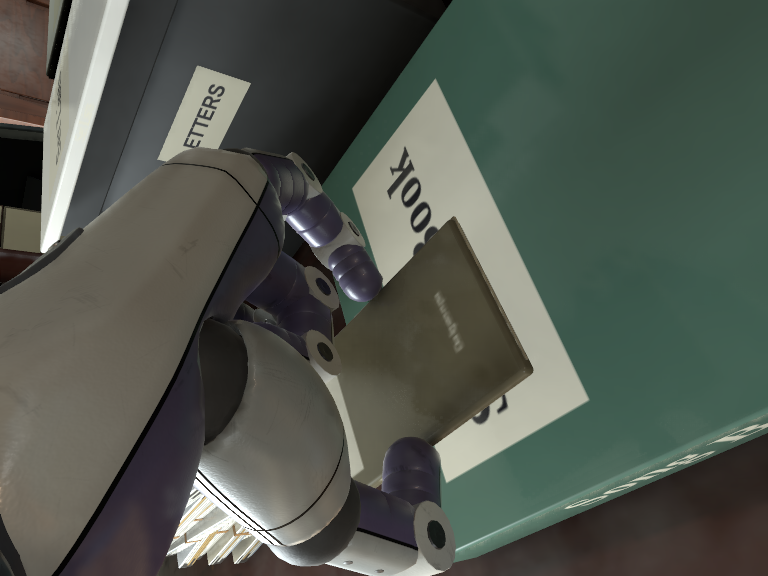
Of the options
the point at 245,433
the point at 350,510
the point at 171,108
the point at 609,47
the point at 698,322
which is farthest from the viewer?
the point at 171,108

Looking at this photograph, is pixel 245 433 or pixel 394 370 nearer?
pixel 245 433

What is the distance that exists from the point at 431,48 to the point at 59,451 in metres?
0.265

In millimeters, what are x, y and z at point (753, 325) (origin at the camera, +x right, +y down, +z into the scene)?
(100, 10, 160)

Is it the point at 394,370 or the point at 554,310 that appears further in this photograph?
the point at 554,310

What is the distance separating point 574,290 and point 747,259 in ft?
0.184

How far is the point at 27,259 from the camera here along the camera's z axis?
54.2 cm

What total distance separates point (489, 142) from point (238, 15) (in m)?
0.144

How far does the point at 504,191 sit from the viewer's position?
239 mm

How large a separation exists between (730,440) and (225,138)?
29.7 centimetres

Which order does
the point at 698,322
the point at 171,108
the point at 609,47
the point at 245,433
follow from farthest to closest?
the point at 171,108
the point at 609,47
the point at 698,322
the point at 245,433

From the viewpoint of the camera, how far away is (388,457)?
16.3cm

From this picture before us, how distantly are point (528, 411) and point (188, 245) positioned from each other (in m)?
0.154

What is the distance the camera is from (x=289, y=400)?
0.334ft

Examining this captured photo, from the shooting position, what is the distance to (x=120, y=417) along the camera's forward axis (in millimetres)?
76

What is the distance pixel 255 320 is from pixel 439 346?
56 millimetres

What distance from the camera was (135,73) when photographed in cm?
29.7

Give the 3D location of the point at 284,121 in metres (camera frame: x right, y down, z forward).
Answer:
(-0.060, -0.100, 0.353)

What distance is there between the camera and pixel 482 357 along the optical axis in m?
0.161

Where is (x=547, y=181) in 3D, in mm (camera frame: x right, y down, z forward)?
(61, -40, 222)

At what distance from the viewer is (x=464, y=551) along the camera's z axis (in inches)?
9.60

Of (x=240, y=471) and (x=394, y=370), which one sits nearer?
(x=240, y=471)

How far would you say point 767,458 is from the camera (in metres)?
0.189
